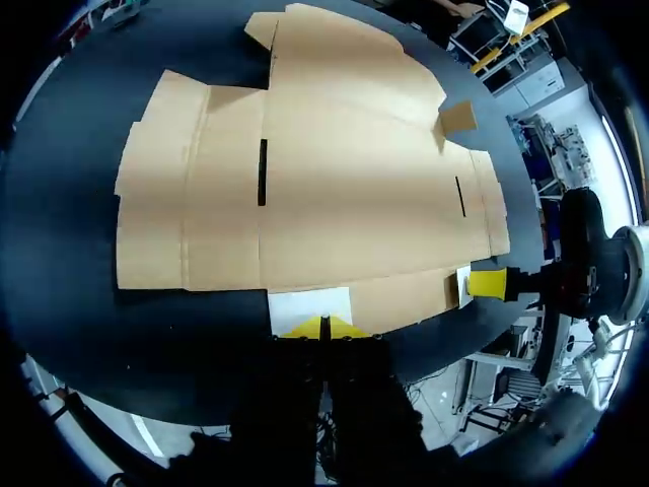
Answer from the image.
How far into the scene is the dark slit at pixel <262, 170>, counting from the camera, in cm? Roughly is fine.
Somewhere near 12 cm.
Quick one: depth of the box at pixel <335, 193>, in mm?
Roughly 133 mm from the viewpoint.
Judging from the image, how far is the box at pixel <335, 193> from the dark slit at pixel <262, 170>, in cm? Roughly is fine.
It comes to 5 cm.
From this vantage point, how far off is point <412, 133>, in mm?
Maybe 175 mm.
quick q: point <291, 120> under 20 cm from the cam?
Yes.
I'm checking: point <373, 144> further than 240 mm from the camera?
No.
